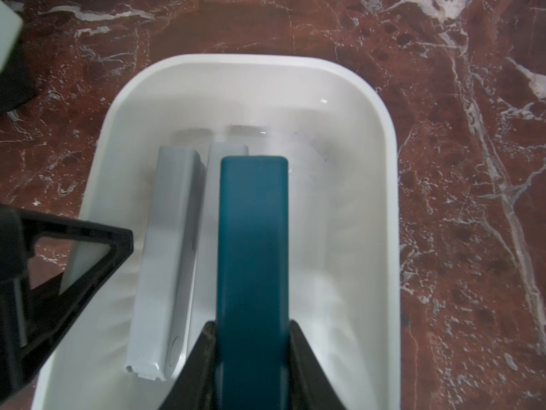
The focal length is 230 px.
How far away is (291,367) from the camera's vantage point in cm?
8.0

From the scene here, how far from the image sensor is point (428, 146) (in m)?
0.20

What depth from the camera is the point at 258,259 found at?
8.4cm

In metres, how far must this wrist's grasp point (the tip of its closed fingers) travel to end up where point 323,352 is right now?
0.10

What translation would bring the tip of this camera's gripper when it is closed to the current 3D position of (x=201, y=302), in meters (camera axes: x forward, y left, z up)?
(0.043, 0.035, -0.006)

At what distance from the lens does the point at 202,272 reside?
0.464 feet

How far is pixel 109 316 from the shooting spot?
5.19 inches

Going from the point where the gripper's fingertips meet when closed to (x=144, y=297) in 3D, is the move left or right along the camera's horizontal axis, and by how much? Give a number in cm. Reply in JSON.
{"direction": "left", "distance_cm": 7.2}

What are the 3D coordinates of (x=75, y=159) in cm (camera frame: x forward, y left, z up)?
(19.1, 18.0, 3.9)

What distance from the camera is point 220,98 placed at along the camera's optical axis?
175 millimetres

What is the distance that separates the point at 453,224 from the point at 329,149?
0.344 ft

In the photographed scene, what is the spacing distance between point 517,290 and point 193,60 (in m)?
0.27

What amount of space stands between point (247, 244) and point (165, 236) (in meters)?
0.09

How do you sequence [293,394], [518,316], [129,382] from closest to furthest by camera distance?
[293,394]
[129,382]
[518,316]

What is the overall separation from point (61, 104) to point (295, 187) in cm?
23.4

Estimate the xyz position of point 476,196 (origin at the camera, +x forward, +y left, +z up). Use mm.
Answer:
(192, -153, 6)

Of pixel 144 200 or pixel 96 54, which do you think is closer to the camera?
pixel 144 200

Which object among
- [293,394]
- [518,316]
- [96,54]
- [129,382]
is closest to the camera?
[293,394]

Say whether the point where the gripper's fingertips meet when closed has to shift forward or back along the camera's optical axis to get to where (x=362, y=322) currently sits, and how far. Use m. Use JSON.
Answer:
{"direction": "forward", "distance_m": 0.041}

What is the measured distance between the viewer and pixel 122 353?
0.460 ft

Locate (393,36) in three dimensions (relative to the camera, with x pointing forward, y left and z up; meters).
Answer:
(0.218, -0.108, 0.142)

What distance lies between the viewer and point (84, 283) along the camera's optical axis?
0.11 meters

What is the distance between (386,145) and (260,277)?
9.3cm

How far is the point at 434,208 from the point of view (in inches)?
7.45
